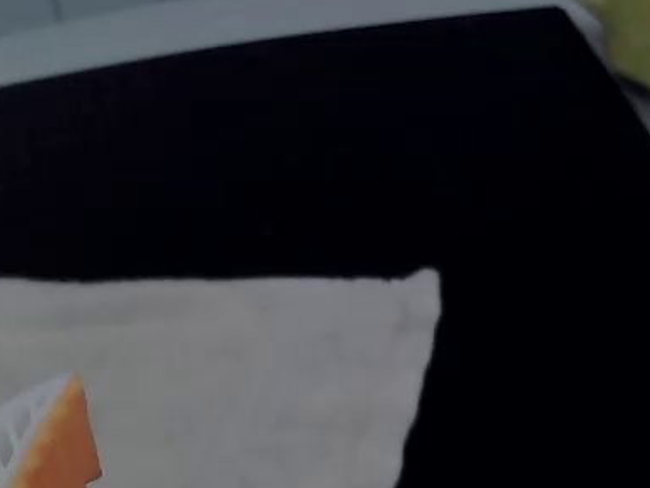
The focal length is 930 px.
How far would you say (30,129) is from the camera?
75.4 cm

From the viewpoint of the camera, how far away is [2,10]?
3458mm

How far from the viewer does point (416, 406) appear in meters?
0.392

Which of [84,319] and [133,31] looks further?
[133,31]

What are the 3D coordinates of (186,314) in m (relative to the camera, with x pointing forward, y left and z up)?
(0.478, 0.072, -0.036)

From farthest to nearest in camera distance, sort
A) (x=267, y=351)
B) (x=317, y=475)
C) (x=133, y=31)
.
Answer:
1. (x=133, y=31)
2. (x=267, y=351)
3. (x=317, y=475)

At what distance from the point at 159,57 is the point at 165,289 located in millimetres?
421

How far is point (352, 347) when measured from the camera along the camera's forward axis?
43.5 centimetres

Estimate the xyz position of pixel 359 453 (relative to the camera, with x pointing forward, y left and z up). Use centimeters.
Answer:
(37.3, -1.3, -8.6)

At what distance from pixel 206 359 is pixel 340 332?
2.62 inches

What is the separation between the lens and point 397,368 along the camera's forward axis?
1.366 ft

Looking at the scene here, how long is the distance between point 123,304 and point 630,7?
418mm

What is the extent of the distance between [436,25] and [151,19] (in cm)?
37.6

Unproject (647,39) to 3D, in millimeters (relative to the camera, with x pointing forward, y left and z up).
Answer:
(630, -233, 151)

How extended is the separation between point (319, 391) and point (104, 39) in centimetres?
70.6

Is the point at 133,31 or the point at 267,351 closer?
the point at 267,351

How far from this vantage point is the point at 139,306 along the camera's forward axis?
49.2cm

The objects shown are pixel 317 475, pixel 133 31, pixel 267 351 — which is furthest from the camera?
pixel 133 31

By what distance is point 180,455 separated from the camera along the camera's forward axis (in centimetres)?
38.7

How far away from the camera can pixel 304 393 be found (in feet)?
1.350

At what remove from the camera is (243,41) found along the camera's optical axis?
875mm

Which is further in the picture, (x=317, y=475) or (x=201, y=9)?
(x=201, y=9)

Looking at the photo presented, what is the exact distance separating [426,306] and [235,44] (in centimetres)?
48.5
